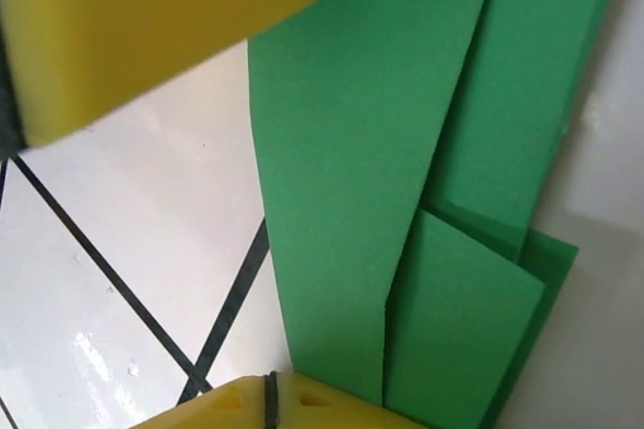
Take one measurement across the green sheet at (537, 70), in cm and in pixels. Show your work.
Real size: about 1.2 cm
Edge pixels: (474, 48), (575, 84)
Size in the image = sqrt((575 - 474)^2 + (84 - 48)^2) = 107 px
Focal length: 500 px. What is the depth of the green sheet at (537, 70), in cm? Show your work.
Distance = focal length * real size / size in the image = 500 * 1.2 / 107 = 5.6 cm
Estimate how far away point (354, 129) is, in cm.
7.3
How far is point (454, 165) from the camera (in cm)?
6.6
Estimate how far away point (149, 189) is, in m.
0.113
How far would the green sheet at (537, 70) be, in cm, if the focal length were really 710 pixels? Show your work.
Distance = focal length * real size / size in the image = 710 * 1.2 / 107 = 8.0 cm
